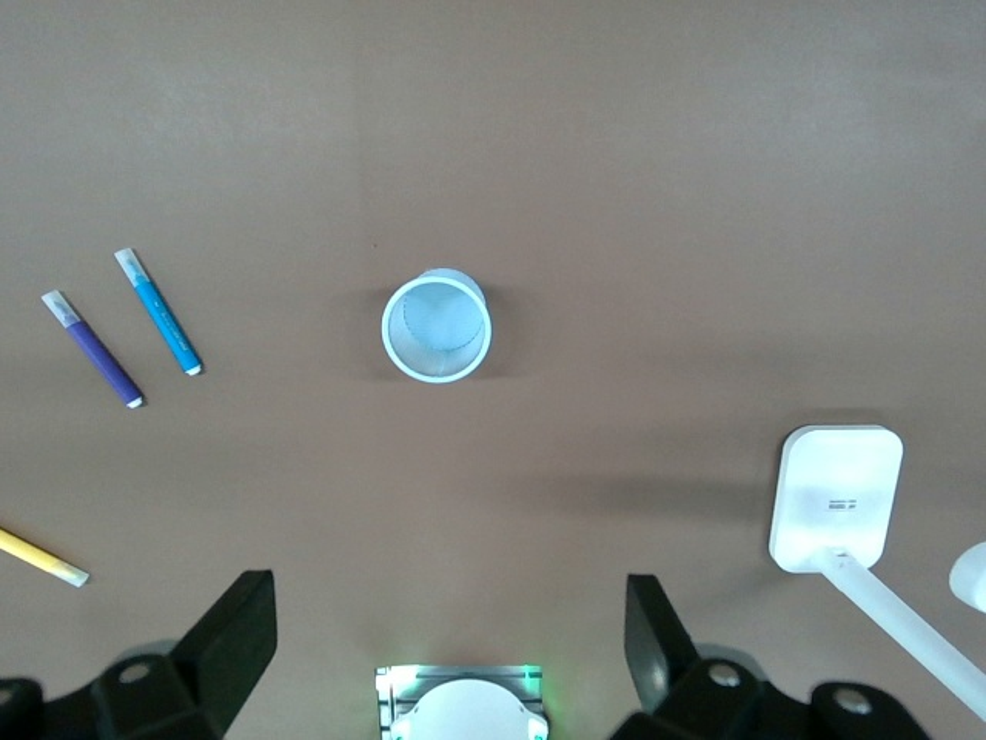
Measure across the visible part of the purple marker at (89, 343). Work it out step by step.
Actual span ≈ 13.4 cm
Endpoints: (50, 294), (139, 406)
Span in the image = sqrt((139 - 50)^2 + (406 - 294)^2) = 143 px
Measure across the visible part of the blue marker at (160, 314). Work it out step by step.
Actual span ≈ 13.3 cm
Endpoints: (122, 249), (195, 373)
Span in the image = sqrt((195 - 122)^2 + (373 - 249)^2) = 144 px
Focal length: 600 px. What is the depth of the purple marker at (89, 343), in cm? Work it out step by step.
Depth = focal length * actual span / span in the image = 600 * 13.4 / 143 = 56.2 cm
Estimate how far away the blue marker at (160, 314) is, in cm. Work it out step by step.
Depth = focal length * actual span / span in the image = 600 * 13.3 / 144 = 55.4 cm
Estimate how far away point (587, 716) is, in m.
0.720
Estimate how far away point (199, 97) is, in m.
0.528
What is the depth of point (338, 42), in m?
0.518
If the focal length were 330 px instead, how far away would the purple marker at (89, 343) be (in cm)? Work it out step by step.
Depth = focal length * actual span / span in the image = 330 * 13.4 / 143 = 30.9 cm
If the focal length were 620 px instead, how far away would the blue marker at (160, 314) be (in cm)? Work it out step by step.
Depth = focal length * actual span / span in the image = 620 * 13.3 / 144 = 57.3 cm
